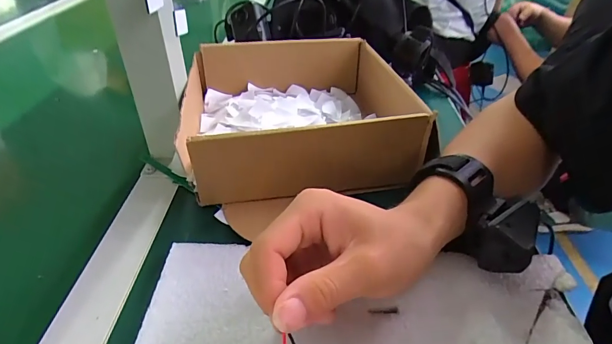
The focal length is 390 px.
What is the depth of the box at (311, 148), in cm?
39.9
